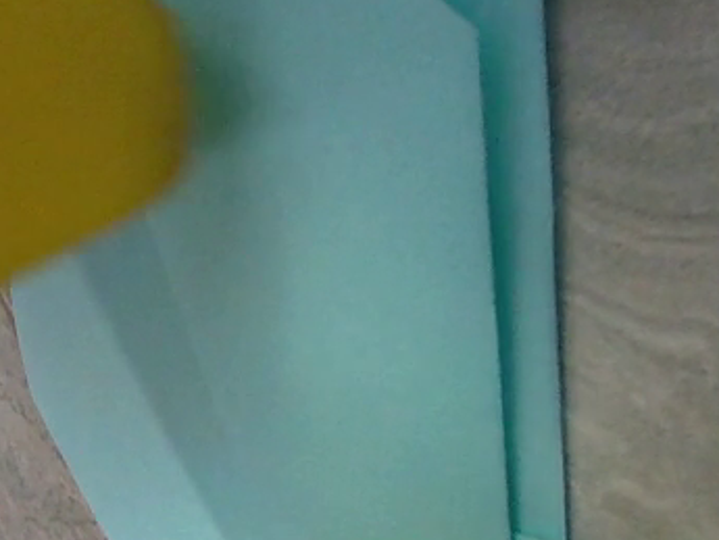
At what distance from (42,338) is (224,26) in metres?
0.066

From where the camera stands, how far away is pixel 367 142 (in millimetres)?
74

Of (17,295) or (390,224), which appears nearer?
(390,224)

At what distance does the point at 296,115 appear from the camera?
0.080 m

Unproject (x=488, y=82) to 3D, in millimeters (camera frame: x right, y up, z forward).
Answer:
(10, 15, 67)

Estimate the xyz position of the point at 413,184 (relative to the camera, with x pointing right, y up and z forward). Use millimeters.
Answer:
(4, 7, 72)

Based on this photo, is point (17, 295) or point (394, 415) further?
point (17, 295)

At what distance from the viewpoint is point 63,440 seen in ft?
0.417

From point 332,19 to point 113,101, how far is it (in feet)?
0.081

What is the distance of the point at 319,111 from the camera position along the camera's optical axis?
3.06 inches

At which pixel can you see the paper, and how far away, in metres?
[321, 272], 0.081 metres

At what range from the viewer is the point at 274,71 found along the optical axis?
0.266 ft

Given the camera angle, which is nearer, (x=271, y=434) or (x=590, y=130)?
(x=590, y=130)

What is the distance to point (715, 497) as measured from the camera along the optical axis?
5.9 cm

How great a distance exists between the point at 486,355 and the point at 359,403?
0.016 m

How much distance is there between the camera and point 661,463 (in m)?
0.061

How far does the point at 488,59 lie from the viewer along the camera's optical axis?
6.6 cm
